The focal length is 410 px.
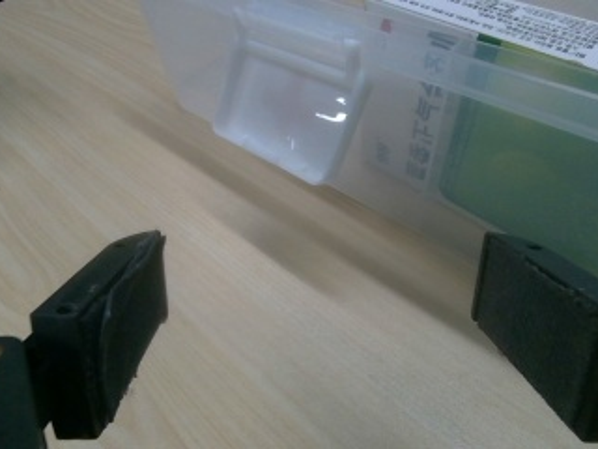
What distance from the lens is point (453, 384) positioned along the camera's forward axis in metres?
0.17

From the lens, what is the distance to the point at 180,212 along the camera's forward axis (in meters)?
0.24

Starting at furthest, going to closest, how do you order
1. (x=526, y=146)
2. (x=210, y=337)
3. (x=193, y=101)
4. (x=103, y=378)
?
1. (x=193, y=101)
2. (x=210, y=337)
3. (x=526, y=146)
4. (x=103, y=378)

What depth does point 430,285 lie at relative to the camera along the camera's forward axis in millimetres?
199

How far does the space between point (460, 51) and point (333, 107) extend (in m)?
0.05

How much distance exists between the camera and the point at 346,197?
234mm

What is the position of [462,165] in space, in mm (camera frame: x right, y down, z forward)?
(67, -24, 171)

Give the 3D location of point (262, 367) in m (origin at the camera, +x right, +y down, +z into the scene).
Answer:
(-0.016, 0.064, 0.181)

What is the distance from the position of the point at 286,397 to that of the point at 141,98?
0.815 feet

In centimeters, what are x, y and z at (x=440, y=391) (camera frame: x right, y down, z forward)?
(5.8, 7.0, 17.0)

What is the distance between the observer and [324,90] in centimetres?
16.0

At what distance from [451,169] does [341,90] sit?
0.06m

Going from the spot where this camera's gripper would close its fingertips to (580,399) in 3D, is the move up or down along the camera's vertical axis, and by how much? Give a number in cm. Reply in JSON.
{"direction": "down", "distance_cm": 2.1}

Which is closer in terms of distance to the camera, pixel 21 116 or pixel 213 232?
pixel 213 232

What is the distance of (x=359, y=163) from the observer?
208mm

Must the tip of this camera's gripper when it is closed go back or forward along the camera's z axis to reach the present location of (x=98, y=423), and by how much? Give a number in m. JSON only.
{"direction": "back", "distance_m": 0.046}

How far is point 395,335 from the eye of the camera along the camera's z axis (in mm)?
185

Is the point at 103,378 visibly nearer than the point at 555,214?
Yes

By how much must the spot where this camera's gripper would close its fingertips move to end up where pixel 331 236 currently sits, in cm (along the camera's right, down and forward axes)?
(1.4, -0.2, 10.7)

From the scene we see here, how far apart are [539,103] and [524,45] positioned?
0.086 ft

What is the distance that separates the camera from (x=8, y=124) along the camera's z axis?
30.5cm

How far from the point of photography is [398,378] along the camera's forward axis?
0.572 ft

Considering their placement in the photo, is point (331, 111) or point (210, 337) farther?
point (210, 337)

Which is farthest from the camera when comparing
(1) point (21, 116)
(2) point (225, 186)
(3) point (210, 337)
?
(1) point (21, 116)

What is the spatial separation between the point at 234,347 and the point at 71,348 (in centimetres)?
13.1

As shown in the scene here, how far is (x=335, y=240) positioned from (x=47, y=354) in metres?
0.17

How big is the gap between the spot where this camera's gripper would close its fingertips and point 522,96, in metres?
0.08
